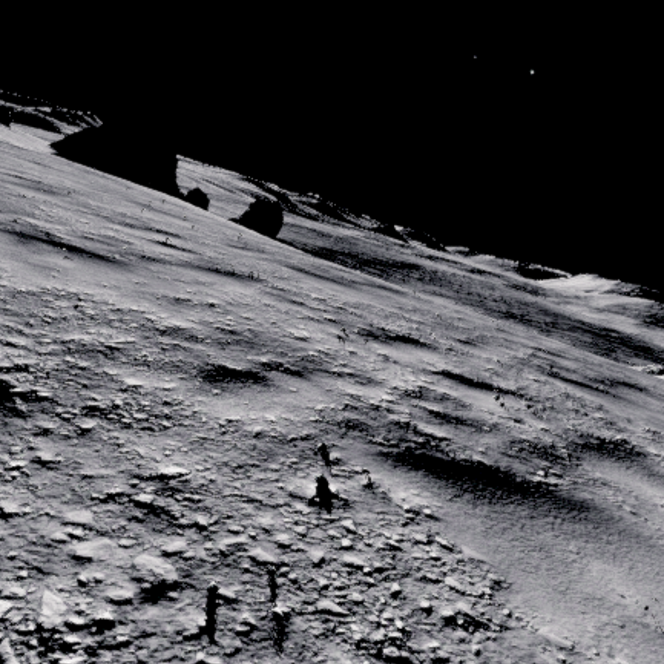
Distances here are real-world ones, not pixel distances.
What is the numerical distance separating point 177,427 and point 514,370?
14.3 ft

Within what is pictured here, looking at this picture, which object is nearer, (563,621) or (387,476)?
(563,621)

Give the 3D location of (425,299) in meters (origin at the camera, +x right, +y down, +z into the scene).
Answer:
(1.80, -0.59, 9.53)

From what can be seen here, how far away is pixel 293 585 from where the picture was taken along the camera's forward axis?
137cm

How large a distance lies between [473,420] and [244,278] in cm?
338

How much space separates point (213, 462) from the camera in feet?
6.05

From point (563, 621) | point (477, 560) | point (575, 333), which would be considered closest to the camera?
point (563, 621)

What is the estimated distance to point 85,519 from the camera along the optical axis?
137 cm

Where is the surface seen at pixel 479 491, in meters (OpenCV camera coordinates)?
(0.69, 0.75, 2.28)

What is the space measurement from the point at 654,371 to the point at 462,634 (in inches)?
1118

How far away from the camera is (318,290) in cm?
653

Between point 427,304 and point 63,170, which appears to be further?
point 63,170

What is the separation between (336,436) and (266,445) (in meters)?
0.43

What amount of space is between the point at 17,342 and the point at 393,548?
1.97 m

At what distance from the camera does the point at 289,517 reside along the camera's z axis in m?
1.66

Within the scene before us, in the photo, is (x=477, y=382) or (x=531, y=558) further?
(x=477, y=382)

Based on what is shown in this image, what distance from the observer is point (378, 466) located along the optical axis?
2.21m

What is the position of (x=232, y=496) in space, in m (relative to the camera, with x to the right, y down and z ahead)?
(-0.35, 0.58, 1.68)

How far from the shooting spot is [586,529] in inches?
87.8

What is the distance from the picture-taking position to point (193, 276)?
4.92m

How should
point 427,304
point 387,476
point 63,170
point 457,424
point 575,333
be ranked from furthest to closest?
point 575,333
point 63,170
point 427,304
point 457,424
point 387,476

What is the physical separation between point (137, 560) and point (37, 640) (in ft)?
1.00

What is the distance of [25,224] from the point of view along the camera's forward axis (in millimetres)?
4868
